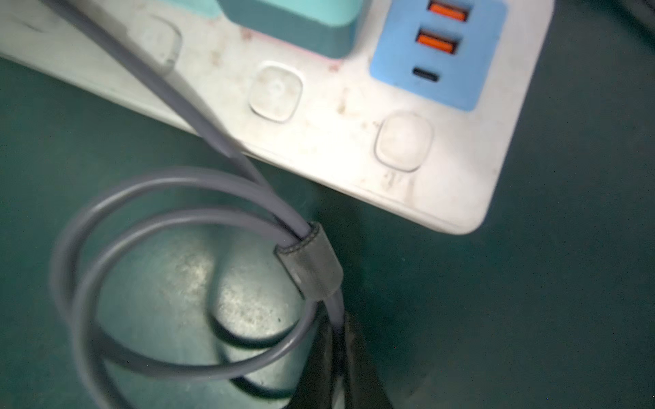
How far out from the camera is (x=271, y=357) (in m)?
0.09

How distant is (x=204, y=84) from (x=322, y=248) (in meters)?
0.07

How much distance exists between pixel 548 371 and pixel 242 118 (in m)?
0.15

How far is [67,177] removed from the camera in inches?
4.07

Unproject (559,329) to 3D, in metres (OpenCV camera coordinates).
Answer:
(0.093, 0.051, 0.096)

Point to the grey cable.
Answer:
(198, 123)

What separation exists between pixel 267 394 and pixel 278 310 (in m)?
0.03

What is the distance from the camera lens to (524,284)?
9.7 centimetres

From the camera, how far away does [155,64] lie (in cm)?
7.9

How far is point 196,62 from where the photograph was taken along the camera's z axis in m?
0.08

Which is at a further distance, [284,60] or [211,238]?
[211,238]

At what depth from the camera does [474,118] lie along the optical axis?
0.256 feet

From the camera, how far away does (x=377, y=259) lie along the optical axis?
10.0 cm

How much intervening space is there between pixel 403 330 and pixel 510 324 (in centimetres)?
4.5

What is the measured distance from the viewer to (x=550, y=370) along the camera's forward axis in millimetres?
95

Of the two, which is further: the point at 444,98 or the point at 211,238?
the point at 211,238

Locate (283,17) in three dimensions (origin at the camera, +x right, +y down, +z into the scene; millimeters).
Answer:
(-15, -48, 65)
